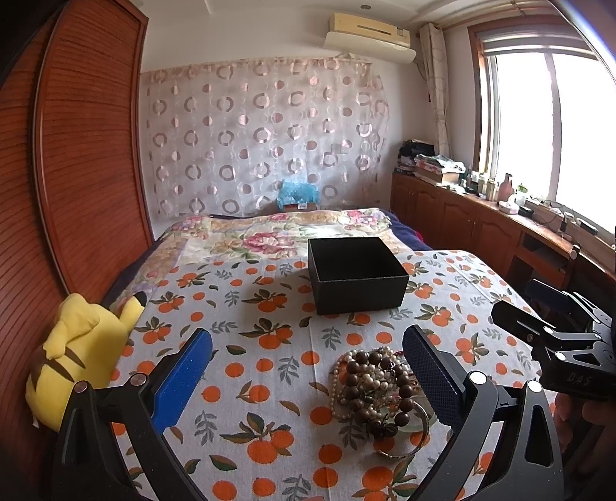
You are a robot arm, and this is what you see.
Question: Estimate depth: point <394, 220>. Give it in feet.
Answer: 4.9 feet.

Question: What's the depth of point <489, 234> in this frame in feet?
Answer: 3.8 feet.

Question: What's the camera's distance to point <249, 380> in feet?
Answer: 0.7 feet.

Question: Please tell me whether point <493, 259> or point <413, 228> is farther from the camera.
Answer: Point <413, 228>.

Question: Between point <384, 224> and point <166, 204>, how much farther out is the latter in feet?
Answer: 1.6 feet.

Question: Measure the straight-line distance from point <249, 380> to point <489, 234>. Give it in feet.
Answer: 5.1 feet.

Question: Give me the direct distance from point <384, 224> to point <166, 204>. Give it in feet.
Answer: 6.3 feet.

Question: Please determine how far apart point <493, 259> and point <413, 228> are. Give it in feet.
Answer: 3.1 feet.

